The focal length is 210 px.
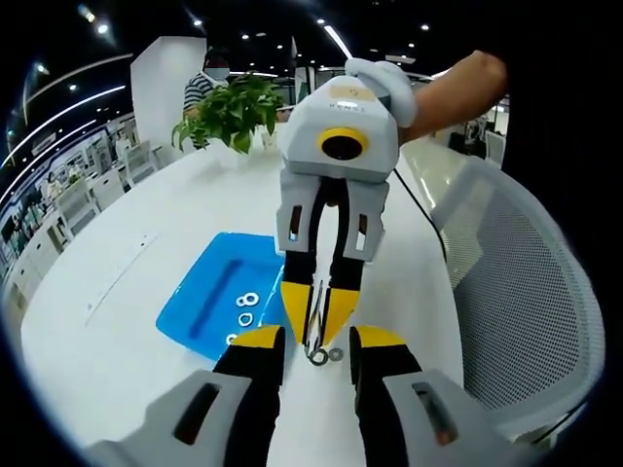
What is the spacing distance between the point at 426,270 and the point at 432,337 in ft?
0.356

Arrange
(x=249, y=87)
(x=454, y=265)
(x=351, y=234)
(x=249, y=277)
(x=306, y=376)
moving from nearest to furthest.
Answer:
(x=351, y=234), (x=306, y=376), (x=249, y=277), (x=454, y=265), (x=249, y=87)

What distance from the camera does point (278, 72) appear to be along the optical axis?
399.6 cm

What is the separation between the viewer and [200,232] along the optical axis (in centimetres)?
37.0

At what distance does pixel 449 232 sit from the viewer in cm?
34.8

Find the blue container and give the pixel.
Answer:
(209,303)

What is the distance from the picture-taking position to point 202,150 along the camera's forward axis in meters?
1.055

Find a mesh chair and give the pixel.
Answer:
[516,293]

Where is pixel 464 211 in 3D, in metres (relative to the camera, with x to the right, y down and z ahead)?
(0.286, -0.043, 0.317)

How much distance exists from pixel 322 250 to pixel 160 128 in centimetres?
318.5

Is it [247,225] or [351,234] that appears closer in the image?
[351,234]

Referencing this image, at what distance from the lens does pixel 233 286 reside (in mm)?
260

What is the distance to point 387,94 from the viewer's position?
3.87 inches

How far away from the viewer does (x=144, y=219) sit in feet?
1.413

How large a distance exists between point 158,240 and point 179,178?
43.9cm

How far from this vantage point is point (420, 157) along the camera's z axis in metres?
3.395

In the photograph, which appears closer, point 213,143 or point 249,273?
point 249,273

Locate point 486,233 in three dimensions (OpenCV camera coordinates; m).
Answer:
(0.280, -0.002, 0.252)

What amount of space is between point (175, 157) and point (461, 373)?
128.32 inches
